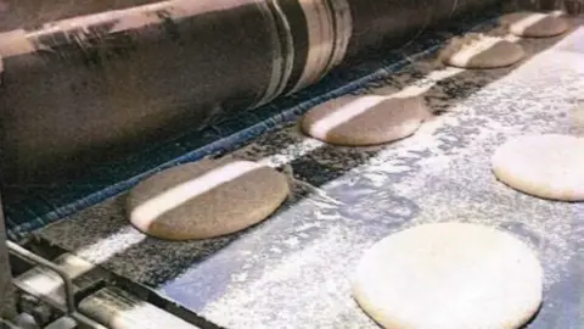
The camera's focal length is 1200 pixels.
| approx. length of the raw dough round near (206, 199) | 0.2 meters |
